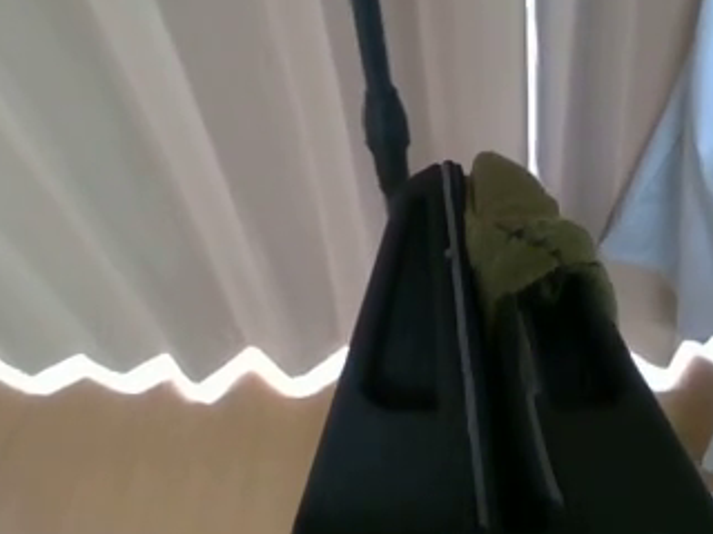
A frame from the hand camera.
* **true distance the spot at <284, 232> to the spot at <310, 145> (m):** 0.16
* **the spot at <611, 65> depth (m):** 0.67
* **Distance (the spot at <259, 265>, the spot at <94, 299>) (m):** 0.27
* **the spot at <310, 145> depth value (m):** 0.79
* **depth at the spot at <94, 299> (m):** 1.07
